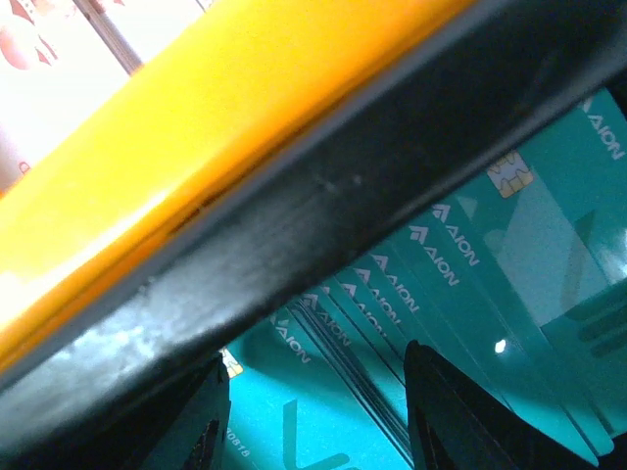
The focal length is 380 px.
Prompt: How much larger is the depth of the point at 557,325 than that of the point at 454,372? (in millimeters) Say it as you would aloud.
Response: twenty-four millimetres

Prompt: Estimate the distance between the camera and the point at 416,265. (in millimeters) Say it as you would aloud.
Response: ninety-seven millimetres

Prompt: The point at 507,174 is how far from the camera? (in millimeters) Say it as you would aloud.
Response: ninety millimetres

